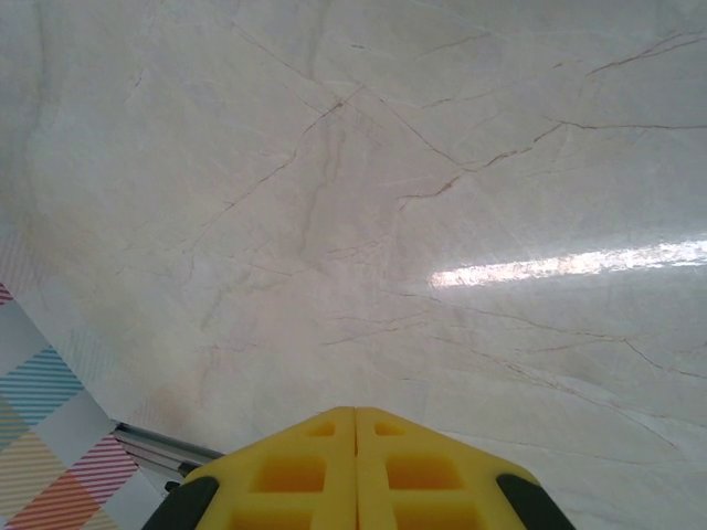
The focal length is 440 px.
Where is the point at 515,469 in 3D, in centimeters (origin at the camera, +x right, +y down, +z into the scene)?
(2.5, 3.0, 6.4)

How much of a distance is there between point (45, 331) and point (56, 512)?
279 millimetres

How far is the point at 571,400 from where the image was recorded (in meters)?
0.191

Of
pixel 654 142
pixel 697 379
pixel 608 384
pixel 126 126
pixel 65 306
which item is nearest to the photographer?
pixel 654 142

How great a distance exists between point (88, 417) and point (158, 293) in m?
0.482

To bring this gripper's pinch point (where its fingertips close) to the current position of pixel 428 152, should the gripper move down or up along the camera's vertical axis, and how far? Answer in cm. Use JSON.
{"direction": "up", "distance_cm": 7.8}

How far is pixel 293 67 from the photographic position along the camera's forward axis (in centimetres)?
17.5

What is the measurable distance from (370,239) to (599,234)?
0.093 metres

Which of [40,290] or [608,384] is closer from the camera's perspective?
[608,384]

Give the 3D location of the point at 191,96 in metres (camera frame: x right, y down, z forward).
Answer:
(-0.078, -0.084, 0.214)

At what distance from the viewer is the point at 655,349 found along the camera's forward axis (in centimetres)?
15.9

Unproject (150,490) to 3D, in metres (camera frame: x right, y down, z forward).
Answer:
(-0.341, 0.387, 0.742)

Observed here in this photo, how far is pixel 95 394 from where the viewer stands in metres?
0.638

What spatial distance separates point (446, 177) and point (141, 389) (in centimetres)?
47.1

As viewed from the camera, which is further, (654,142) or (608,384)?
(608,384)

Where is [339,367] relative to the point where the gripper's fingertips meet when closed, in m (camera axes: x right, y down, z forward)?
(-0.007, 0.027, 0.177)

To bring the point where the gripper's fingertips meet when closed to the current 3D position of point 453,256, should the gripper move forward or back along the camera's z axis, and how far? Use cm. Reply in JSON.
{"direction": "forward", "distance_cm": 9.1}

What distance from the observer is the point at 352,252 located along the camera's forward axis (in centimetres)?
21.2

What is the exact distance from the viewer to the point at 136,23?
20.7 centimetres

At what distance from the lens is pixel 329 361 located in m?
0.272

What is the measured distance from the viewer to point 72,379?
2.217 feet

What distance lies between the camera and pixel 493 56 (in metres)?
0.136

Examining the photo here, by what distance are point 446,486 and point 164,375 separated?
432 mm

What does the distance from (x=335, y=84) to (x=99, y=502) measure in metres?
0.784

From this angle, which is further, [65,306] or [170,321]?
[65,306]

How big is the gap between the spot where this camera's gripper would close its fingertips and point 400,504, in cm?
3.7

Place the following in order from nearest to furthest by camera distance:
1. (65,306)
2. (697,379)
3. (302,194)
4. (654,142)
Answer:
(654,142), (697,379), (302,194), (65,306)
